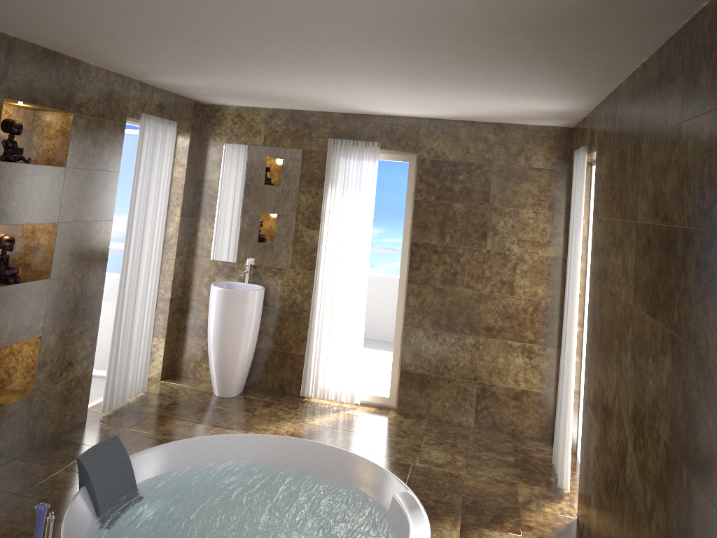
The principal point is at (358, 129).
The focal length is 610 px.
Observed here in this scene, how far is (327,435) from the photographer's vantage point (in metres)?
4.47

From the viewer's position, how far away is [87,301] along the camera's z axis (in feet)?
13.9

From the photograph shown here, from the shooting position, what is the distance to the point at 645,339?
2.38 metres

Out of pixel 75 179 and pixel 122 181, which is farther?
pixel 122 181

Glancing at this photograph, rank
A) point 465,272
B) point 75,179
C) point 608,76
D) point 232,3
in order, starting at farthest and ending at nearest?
point 465,272 → point 75,179 → point 608,76 → point 232,3

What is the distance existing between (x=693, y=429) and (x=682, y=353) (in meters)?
0.23

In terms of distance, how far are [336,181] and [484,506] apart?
266 cm

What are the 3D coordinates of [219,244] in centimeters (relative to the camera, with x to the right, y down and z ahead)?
(-127, 105, 554)

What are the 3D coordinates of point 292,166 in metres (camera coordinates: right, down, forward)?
(-0.60, 0.33, 5.49)

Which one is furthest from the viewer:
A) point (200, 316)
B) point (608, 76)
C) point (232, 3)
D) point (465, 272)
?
point (200, 316)

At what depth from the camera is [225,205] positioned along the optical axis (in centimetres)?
558

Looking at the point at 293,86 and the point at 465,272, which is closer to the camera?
the point at 293,86

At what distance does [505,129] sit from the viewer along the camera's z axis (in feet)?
16.9

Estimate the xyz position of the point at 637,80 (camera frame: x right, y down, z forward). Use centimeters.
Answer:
(130, -23, 282)

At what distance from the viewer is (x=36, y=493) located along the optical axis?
3.32 m

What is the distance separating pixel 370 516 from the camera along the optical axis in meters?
3.26

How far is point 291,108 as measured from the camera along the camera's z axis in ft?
18.2

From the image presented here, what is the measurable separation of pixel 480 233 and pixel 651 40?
9.68 ft

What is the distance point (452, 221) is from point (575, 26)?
3.08 metres

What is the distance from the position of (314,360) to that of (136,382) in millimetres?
1441

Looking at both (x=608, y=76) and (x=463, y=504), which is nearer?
(x=608, y=76)

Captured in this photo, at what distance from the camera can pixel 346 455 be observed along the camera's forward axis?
147 inches

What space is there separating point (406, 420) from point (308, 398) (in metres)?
0.87
